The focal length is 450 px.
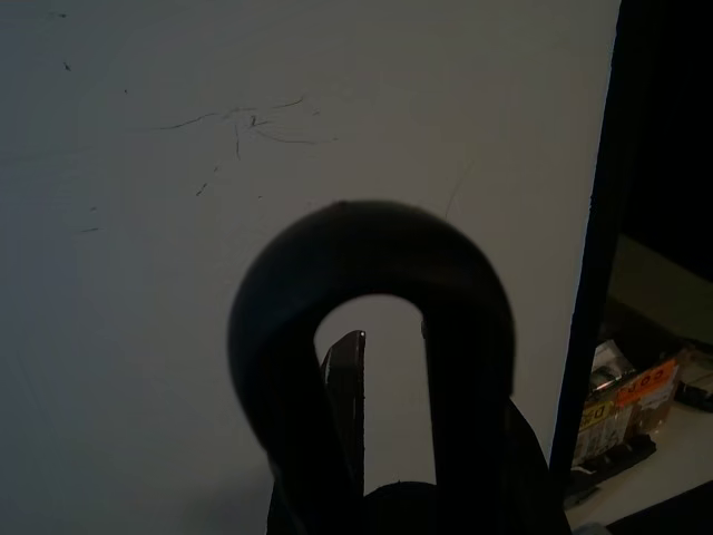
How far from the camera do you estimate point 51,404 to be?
32.8cm

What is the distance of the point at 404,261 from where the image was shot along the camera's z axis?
0.192 feet

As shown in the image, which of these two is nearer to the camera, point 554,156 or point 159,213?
point 159,213

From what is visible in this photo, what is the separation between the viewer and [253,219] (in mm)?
305

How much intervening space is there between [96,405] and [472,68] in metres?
0.364

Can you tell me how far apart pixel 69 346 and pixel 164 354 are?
6.2 cm

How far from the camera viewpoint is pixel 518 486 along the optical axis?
75mm

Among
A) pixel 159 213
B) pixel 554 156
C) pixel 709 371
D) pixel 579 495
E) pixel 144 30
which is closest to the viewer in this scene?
pixel 144 30

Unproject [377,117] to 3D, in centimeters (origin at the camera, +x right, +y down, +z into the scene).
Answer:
(1.4, -9.4, 29.4)

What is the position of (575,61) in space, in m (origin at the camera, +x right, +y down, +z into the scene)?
(0.154, -0.140, 0.314)

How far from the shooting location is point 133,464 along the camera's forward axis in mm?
380

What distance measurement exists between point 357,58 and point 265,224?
0.399ft

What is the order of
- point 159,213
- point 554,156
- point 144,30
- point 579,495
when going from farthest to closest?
point 579,495
point 554,156
point 159,213
point 144,30

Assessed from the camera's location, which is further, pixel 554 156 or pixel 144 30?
pixel 554 156

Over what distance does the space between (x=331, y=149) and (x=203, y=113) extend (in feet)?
0.268

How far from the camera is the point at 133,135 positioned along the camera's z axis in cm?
25.7

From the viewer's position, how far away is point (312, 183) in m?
0.304

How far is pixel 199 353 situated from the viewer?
34.7 cm

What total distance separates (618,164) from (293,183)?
259 mm

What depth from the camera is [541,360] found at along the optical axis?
18.54 inches

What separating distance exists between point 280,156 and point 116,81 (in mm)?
98

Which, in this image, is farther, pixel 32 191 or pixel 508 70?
pixel 508 70

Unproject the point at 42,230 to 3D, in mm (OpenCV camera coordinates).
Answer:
(-187, -19, 268)
